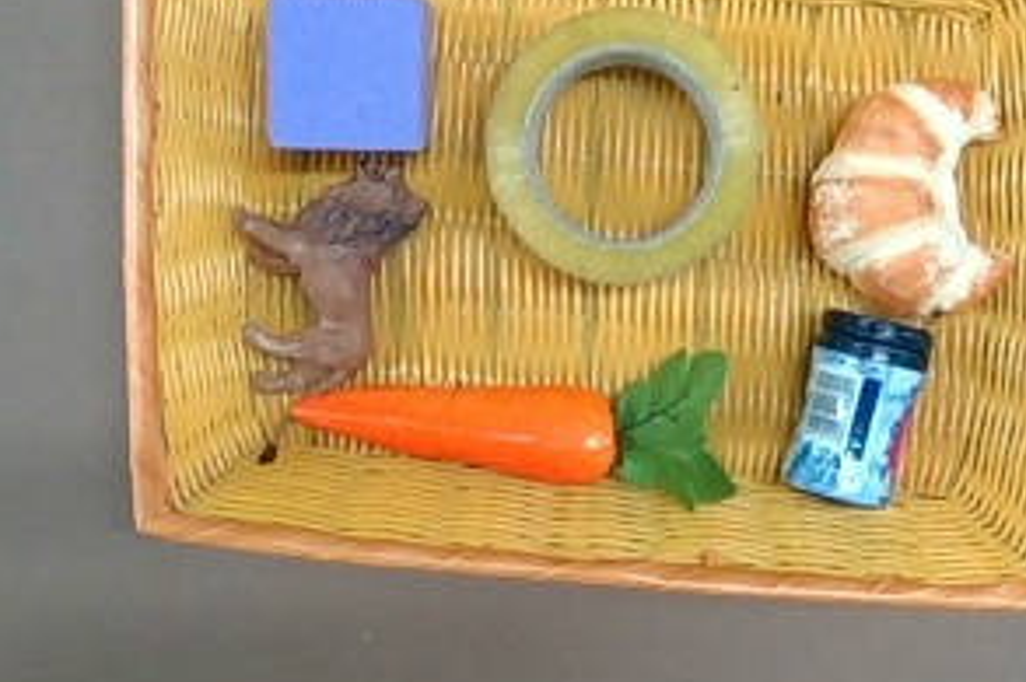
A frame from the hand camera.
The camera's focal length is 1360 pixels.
Prompt: Would sliding the croissant leftward in the image start closing the horizontal gap to the tape?
Response: yes

Prompt: In the camera image, which one lacks the other on its right side: the tape or the croissant?
Response: the croissant

